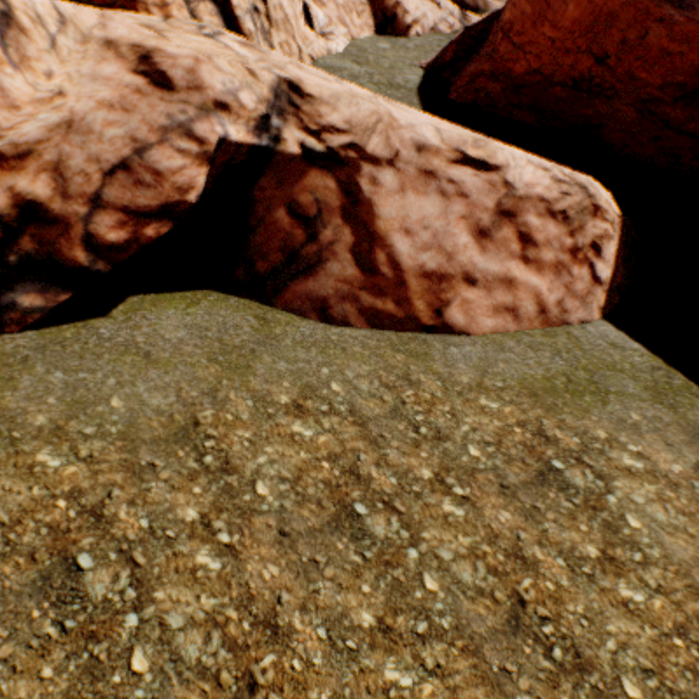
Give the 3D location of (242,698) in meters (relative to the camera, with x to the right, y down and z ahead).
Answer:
(-0.95, 3.05, 4.92)

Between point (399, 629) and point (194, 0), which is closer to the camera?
point (399, 629)

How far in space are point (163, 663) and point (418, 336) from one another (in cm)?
625

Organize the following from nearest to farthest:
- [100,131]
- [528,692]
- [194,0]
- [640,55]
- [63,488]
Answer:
1. [528,692]
2. [63,488]
3. [100,131]
4. [640,55]
5. [194,0]

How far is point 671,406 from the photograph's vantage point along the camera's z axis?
9.26m

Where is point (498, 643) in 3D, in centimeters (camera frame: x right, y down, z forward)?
(151, 300, 580)

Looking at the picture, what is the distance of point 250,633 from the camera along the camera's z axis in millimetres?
5334

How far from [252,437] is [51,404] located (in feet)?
8.07

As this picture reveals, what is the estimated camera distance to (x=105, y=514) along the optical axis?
19.3 feet

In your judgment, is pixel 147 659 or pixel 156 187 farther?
pixel 156 187

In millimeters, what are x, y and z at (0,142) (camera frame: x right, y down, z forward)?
(-4500, -2670, 7032)

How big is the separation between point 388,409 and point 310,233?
3421 mm

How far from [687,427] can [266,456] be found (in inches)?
260

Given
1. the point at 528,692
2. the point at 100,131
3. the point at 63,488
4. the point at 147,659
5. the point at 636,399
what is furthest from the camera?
the point at 636,399

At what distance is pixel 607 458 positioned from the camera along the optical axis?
8108mm

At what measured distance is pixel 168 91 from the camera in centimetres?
833

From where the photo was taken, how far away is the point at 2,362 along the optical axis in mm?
6951

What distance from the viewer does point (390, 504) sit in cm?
685

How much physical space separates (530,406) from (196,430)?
16.4ft

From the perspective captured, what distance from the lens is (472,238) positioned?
10.3 m

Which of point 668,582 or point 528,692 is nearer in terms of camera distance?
point 528,692

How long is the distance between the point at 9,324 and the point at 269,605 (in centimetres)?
501

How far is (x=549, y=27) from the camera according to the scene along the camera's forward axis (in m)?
17.3
